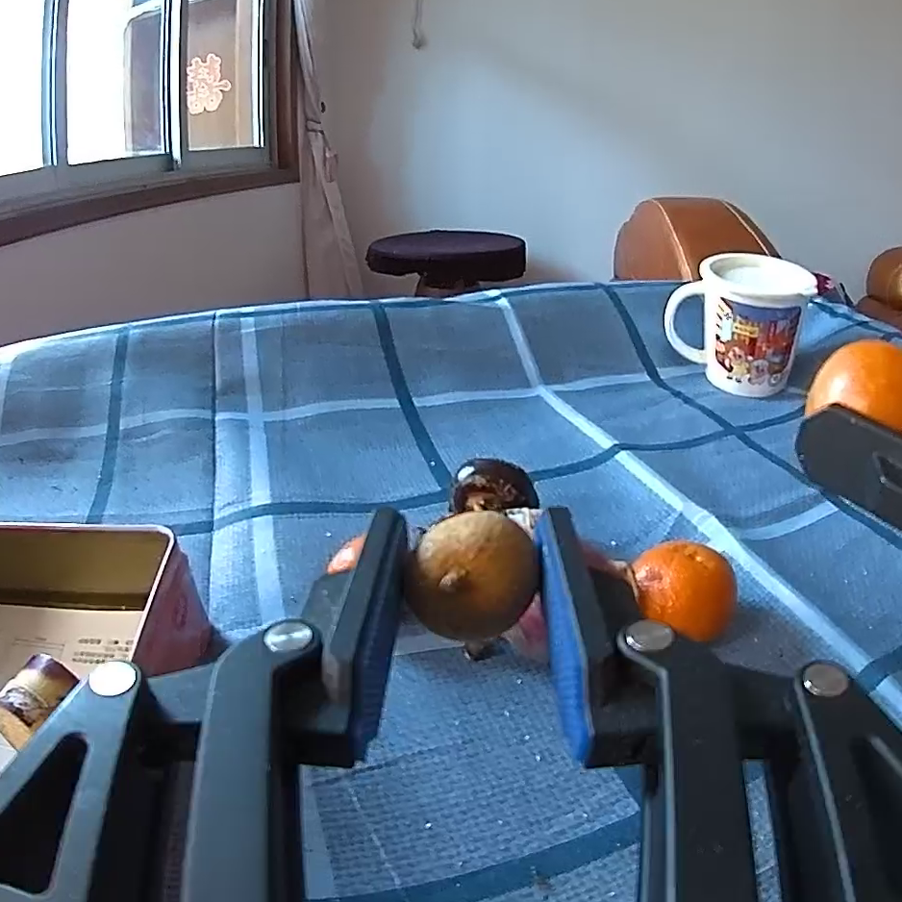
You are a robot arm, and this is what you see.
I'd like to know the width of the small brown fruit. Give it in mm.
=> about 25 millimeters
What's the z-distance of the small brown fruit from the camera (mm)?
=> about 102 millimeters
